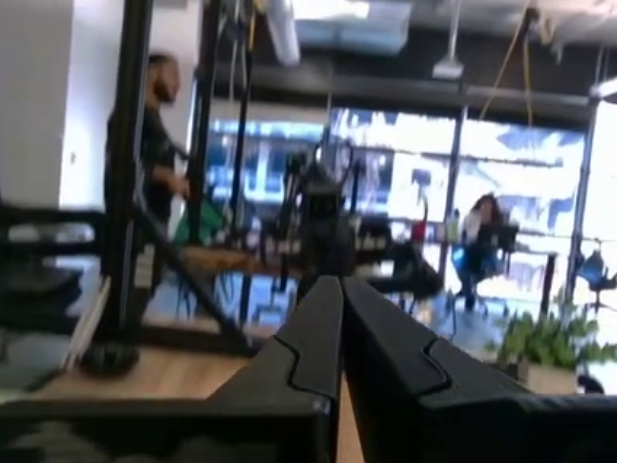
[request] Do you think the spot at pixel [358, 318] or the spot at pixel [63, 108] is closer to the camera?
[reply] spot at pixel [358, 318]
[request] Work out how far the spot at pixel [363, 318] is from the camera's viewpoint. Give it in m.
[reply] 0.09
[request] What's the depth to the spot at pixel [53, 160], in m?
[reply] 3.59
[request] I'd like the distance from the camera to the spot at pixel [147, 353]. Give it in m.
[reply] 0.76
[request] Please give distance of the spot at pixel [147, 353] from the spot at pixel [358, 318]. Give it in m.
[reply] 0.74
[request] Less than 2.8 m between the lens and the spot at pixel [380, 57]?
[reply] No
